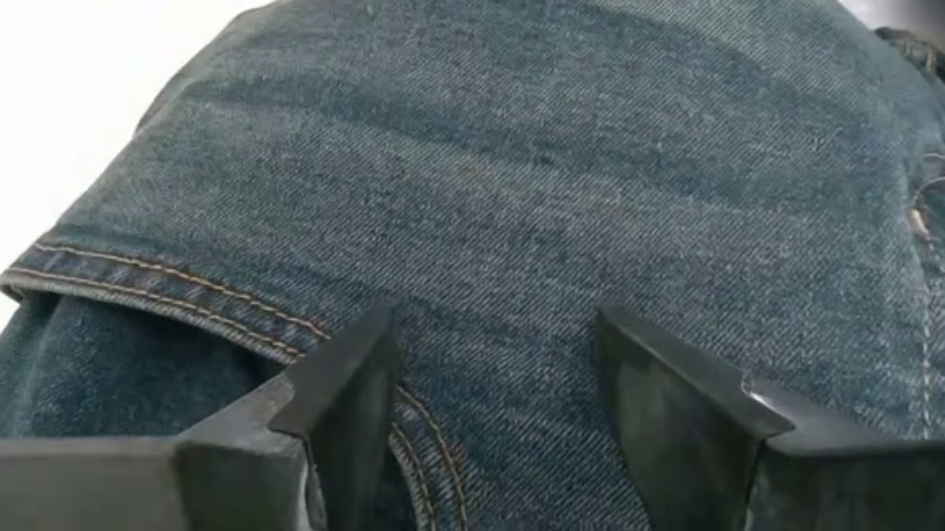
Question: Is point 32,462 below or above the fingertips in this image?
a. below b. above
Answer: a.

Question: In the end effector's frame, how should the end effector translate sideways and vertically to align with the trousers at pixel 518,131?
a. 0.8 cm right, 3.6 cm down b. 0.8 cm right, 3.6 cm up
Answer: b.

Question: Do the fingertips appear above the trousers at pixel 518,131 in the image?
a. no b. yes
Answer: a.

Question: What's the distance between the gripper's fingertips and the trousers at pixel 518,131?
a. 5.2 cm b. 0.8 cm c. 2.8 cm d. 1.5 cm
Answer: a.

